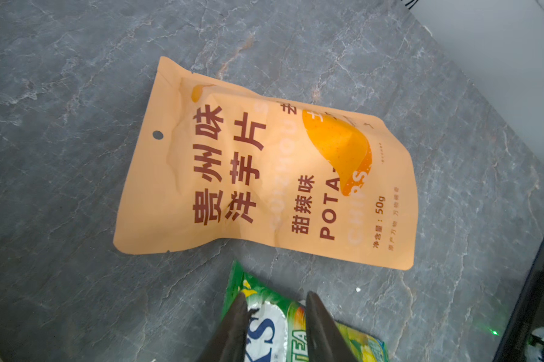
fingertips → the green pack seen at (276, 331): 7 centimetres
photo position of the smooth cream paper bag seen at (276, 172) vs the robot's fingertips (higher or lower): higher
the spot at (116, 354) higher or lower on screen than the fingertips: lower
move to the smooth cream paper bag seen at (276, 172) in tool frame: 0 centimetres to the right, 2 centimetres up, 11 centimetres forward
